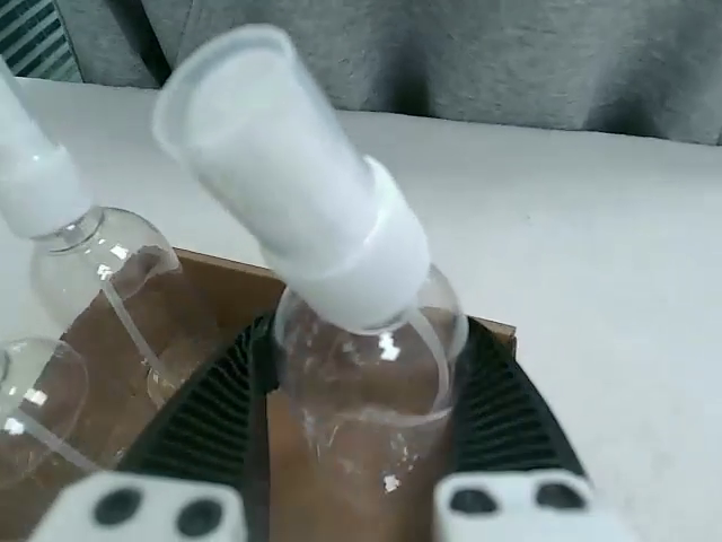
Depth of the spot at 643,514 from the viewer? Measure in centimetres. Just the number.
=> 21.0
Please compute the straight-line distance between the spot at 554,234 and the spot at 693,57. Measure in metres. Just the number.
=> 0.133
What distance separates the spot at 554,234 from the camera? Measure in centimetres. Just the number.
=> 31.8
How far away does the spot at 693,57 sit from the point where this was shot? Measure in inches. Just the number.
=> 12.0
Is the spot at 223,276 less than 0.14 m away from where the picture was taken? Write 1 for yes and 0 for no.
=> 0
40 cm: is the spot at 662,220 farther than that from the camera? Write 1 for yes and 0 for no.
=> 0
